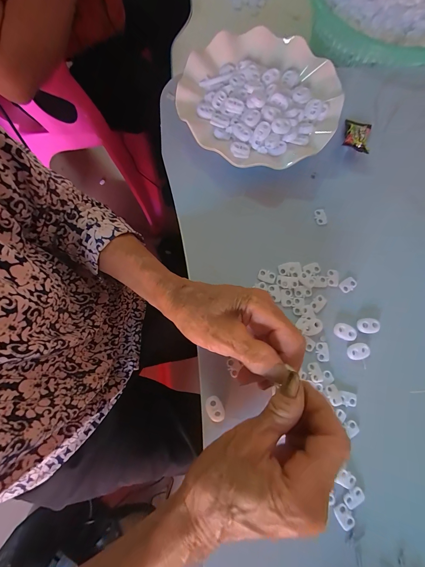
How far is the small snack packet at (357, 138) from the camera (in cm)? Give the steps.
Endpoints: (360, 122), (357, 151)
Actual size ≈ 3.4 cm
Size in the image = √((360 - 357)² + (151 - 122)²) = 29 px
Focal length ≈ 250 px
Depth = focal length × actual size / size in the image = 250 × 3.4 / 29 = 29.3 cm
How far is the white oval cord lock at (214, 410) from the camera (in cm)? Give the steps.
Endpoints: (209, 397), (221, 422)
Actual size ≈ 2.6 cm
Size in the image = √((221 - 209)² + (422 - 397)²) = 28 px
Depth = focal length × actual size / size in the image = 250 × 2.6 / 28 = 23.2 cm
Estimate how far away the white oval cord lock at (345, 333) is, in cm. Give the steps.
Endpoints: (333, 327), (356, 336)
Actual size ≈ 2.5 cm
Size in the image = √((356 - 333)² + (336 - 327)²) = 25 px
Depth = focal length × actual size / size in the image = 250 × 2.5 / 25 = 25.0 cm
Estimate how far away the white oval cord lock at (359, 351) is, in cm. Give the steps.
Endpoints: (346, 351), (370, 351)
Actual size ≈ 2.3 cm
Size in the image = 370 - 346 = 24 px
Depth = focal length × actual size / size in the image = 250 × 2.3 / 24 = 24.0 cm
